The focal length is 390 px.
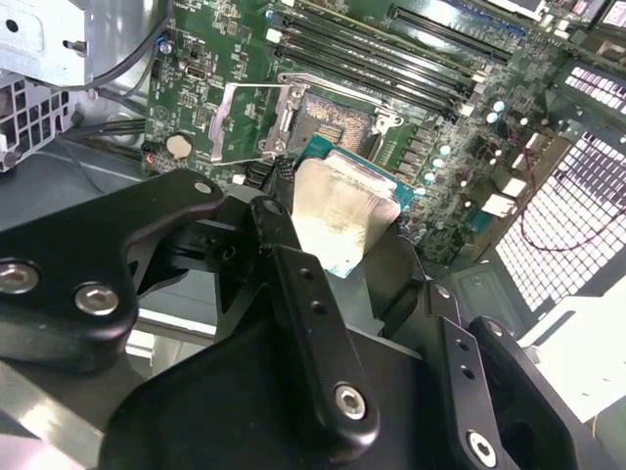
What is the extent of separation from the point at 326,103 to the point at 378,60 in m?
0.048

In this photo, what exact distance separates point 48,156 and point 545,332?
40.0cm

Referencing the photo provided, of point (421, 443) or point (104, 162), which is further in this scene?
point (104, 162)

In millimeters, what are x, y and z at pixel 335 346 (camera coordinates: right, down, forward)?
(5, 21, 71)

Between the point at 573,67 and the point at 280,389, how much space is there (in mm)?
310

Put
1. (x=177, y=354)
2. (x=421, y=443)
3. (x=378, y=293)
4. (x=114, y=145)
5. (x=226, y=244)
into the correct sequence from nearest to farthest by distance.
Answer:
(x=421, y=443) < (x=226, y=244) < (x=378, y=293) < (x=114, y=145) < (x=177, y=354)

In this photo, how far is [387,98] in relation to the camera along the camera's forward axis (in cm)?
29.5

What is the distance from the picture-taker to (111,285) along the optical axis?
0.066 metres

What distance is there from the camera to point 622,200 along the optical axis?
229mm

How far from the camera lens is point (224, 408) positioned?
61 mm

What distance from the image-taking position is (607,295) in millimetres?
219

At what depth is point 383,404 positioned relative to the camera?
73mm

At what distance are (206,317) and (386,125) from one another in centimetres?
19.5

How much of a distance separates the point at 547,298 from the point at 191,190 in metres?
0.258

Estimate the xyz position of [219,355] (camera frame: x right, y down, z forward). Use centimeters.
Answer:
(-1.6, 2.2, 6.8)

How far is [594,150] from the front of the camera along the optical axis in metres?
0.258

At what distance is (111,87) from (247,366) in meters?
0.317

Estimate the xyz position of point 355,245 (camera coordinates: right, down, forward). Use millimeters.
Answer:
(17, 5, 148)

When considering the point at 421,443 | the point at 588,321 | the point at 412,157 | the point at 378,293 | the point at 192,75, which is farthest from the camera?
the point at 412,157

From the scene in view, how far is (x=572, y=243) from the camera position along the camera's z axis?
254 millimetres

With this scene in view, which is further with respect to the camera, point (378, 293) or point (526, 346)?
point (526, 346)

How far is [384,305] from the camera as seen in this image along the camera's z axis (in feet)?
0.419
